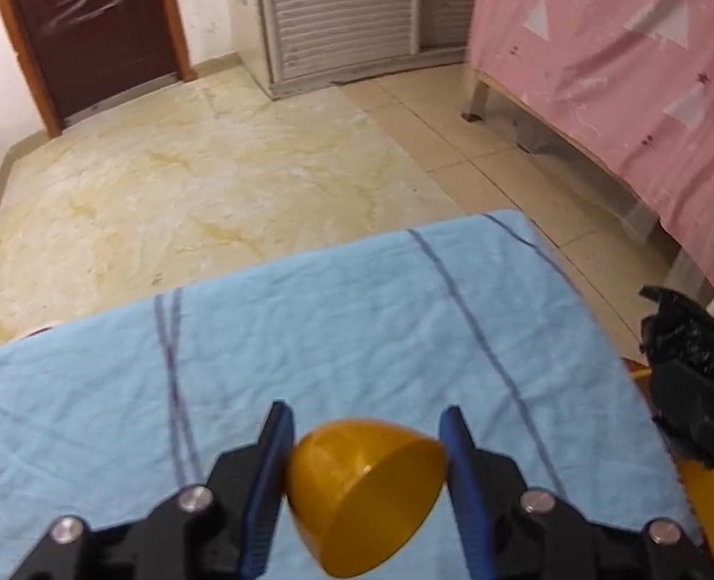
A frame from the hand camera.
Q: Quick one: the marbled floor at (188, 179) or the table at (73, 435), which is farther out from the camera? Answer in a sentence.
A: The marbled floor is the more distant one.
Q: What's the distance to the crumpled black bag at (682, 338) from the camera position in cm? Answer in a sentence.
A: The camera is 11.3 centimetres from the crumpled black bag at (682, 338).
Q: how much farther is pixel (145, 262) compared to the yellow cup at (365, 495)
Use cm. Tell me briefly.
A: 123.6 centimetres.
Q: Could you tell me how far apart pixel (40, 92) and the pink curtain at (678, 8) really are in cm? Answer in a sentence.
A: They're about 277.5 centimetres apart.
Q: Depth of the pink curtain at (678, 8) from the viewer in cm? Answer in a sentence.
A: The camera is 77.1 centimetres from the pink curtain at (678, 8).
Q: Is pixel (635, 187) less than 200 centimetres out from the lens? Answer yes or no.
A: yes
Q: How much distance separates the camera from pixel (631, 110) in cm? Answer in a sentence.
A: I'd say 104.1 centimetres.
Q: Which of pixel (157, 27) and pixel (360, 327) is at the greater distance from the camera? Answer in a sentence.
A: That would be pixel (157, 27).
